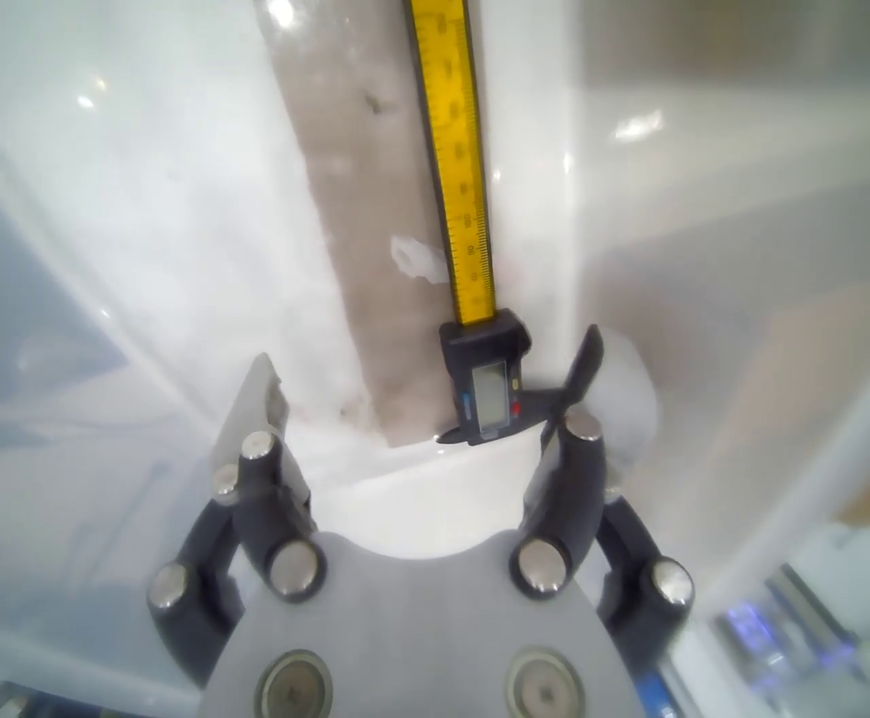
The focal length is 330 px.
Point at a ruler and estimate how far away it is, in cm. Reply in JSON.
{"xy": [439, 23], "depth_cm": 7.7}
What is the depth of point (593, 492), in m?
0.069
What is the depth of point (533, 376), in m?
0.162
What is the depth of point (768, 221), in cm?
13.2
